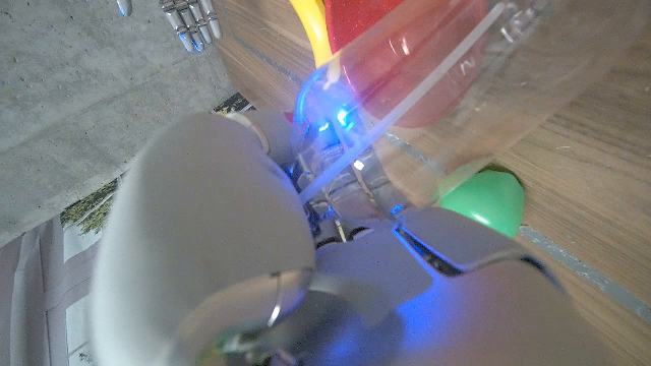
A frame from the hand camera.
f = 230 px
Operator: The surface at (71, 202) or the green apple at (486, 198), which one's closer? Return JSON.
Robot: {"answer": "green apple at (486, 198)"}
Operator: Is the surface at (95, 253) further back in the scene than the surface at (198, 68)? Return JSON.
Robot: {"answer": false}
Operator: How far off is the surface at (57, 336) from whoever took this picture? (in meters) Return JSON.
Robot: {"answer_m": 0.522}
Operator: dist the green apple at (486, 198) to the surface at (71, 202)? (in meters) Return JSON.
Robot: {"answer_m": 1.154}
